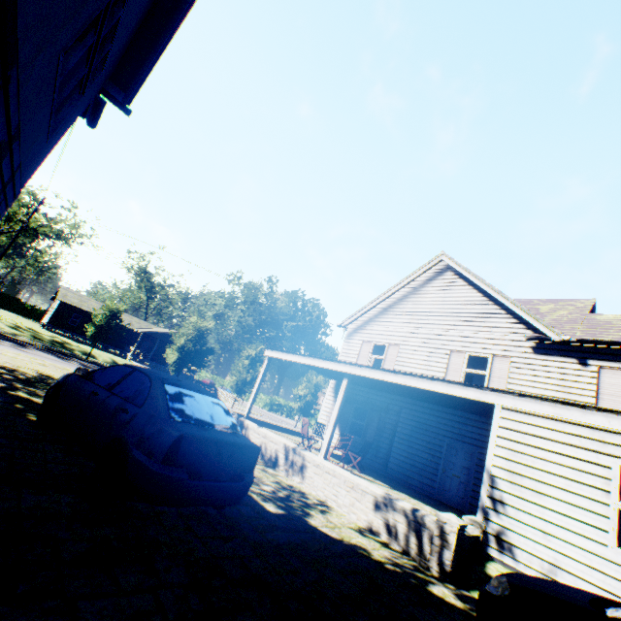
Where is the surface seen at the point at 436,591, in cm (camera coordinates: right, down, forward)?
(201, 450, 498)

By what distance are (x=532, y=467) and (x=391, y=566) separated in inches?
149

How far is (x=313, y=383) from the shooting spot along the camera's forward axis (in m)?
34.8

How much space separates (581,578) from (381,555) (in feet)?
11.8

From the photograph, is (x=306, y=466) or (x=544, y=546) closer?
(x=544, y=546)

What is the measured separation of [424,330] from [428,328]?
211 millimetres

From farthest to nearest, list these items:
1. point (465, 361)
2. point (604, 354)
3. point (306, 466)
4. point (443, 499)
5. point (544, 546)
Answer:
point (465, 361), point (443, 499), point (604, 354), point (306, 466), point (544, 546)

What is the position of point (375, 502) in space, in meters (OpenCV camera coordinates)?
(1.47, 4.32, 6.99)

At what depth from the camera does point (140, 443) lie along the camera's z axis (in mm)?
3967

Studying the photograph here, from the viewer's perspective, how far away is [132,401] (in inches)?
183

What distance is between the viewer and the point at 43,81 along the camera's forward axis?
3896mm

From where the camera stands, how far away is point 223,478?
4363mm

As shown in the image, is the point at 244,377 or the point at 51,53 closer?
the point at 51,53

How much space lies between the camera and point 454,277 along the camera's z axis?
51.9ft

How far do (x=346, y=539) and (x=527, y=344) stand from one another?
34.8 feet

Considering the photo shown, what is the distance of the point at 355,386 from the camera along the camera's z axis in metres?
16.8

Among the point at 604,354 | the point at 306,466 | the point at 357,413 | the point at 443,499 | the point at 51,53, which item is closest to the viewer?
the point at 51,53

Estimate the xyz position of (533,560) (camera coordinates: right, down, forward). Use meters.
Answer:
(4.35, 4.88, 6.06)

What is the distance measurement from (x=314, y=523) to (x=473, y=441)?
343 inches

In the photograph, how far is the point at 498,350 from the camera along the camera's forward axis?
507 inches

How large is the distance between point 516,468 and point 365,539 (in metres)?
3.68

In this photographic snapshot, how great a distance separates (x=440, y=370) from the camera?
14141mm

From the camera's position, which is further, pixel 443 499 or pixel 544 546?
pixel 443 499
